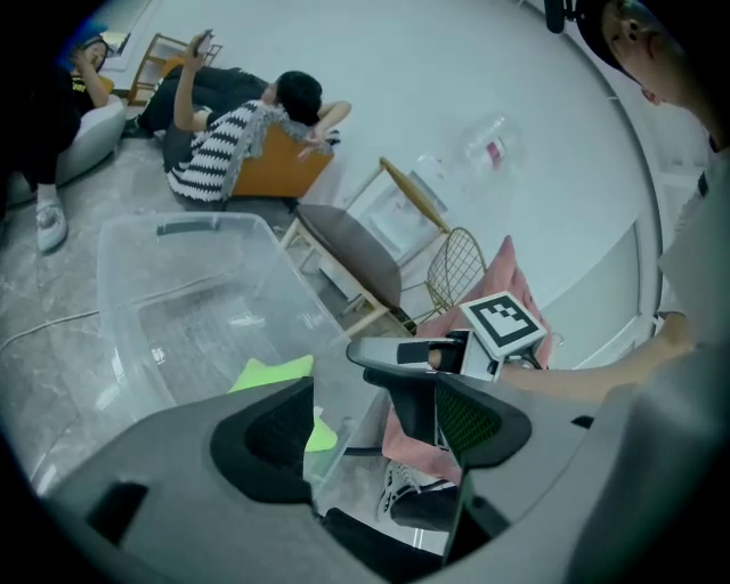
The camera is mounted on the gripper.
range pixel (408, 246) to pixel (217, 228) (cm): 76
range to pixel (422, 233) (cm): 79
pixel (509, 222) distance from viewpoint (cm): 87
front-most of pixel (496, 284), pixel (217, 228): pixel (217, 228)
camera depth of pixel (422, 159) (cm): 66
